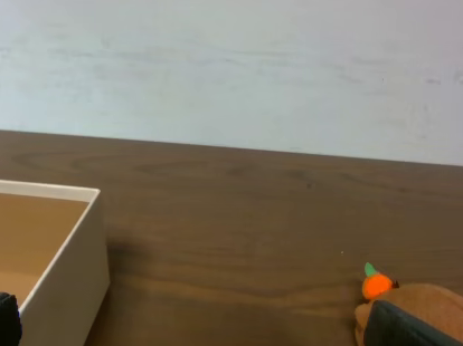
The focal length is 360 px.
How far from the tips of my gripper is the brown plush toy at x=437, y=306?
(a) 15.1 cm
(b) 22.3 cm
b

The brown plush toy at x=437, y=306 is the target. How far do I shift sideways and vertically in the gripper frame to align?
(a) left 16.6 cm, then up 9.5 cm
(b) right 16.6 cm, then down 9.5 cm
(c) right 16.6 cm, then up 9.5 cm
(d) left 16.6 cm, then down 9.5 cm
b

